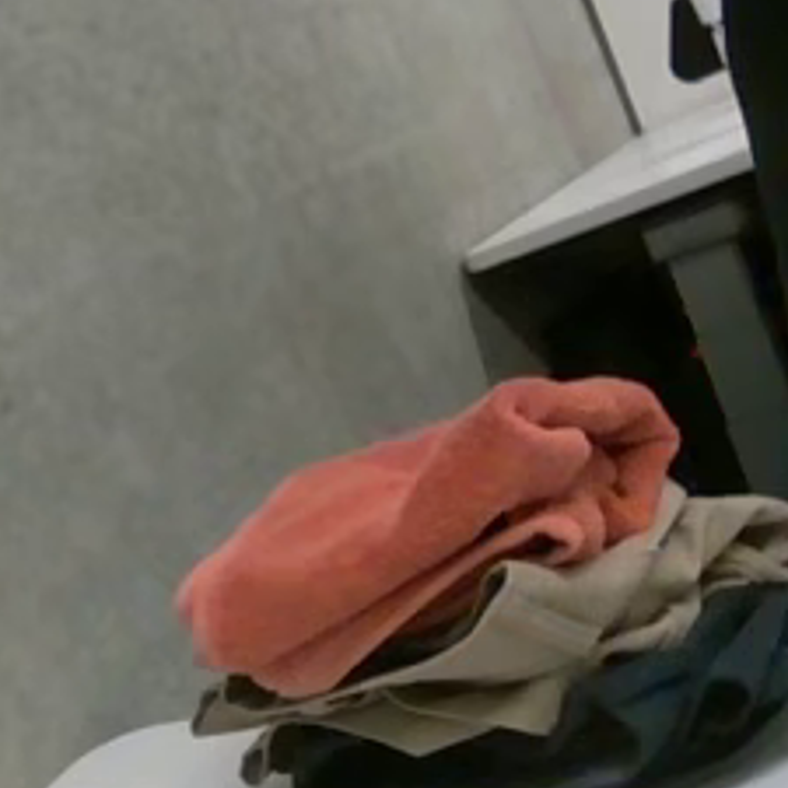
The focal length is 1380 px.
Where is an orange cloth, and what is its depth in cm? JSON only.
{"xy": [376, 541], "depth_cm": 58.4}
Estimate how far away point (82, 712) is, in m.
0.997
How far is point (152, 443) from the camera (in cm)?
115.9
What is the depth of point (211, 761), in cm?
84.9
